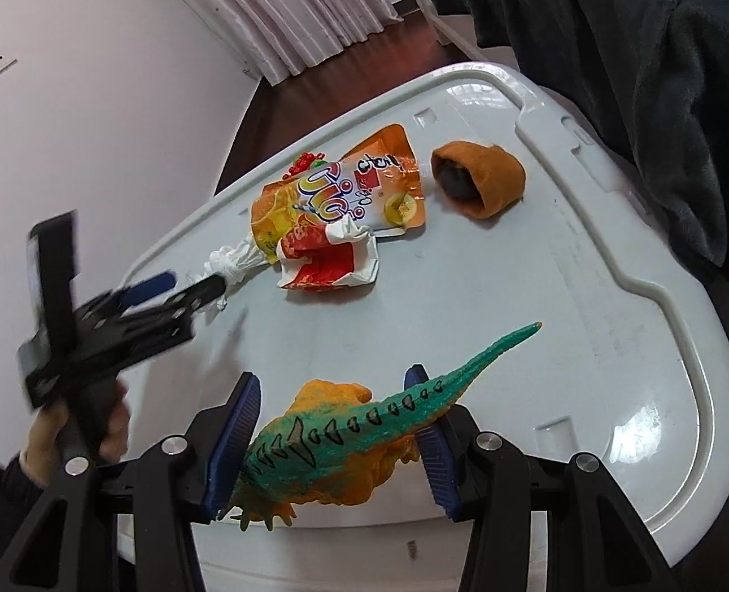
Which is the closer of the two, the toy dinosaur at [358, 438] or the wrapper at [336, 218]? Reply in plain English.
Out of the toy dinosaur at [358, 438] and the wrapper at [336, 218], closest to the camera is the toy dinosaur.
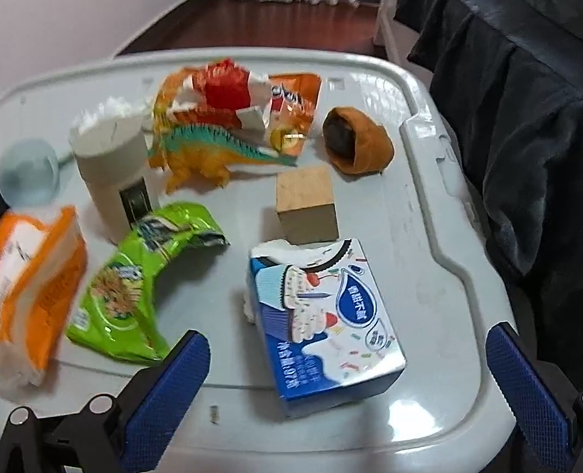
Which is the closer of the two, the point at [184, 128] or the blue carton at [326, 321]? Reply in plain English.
Out of the point at [184, 128] and the blue carton at [326, 321], closest to the camera is the blue carton at [326, 321].
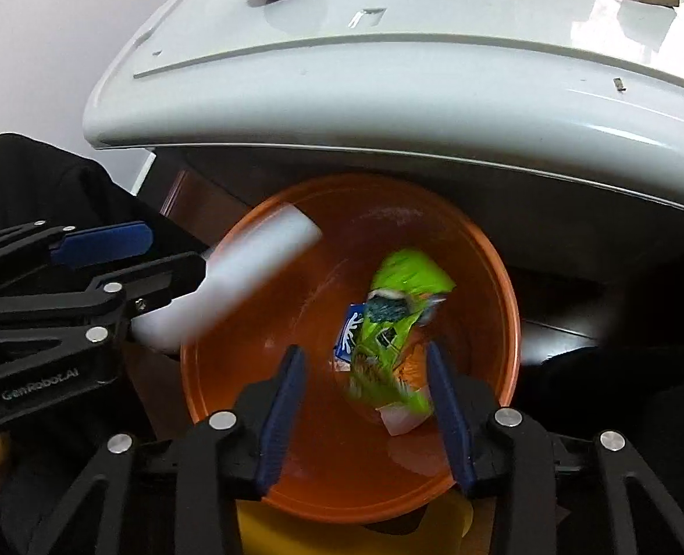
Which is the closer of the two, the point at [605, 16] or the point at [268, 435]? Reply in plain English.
Out of the point at [605, 16] and the point at [268, 435], closest to the camera is the point at [268, 435].
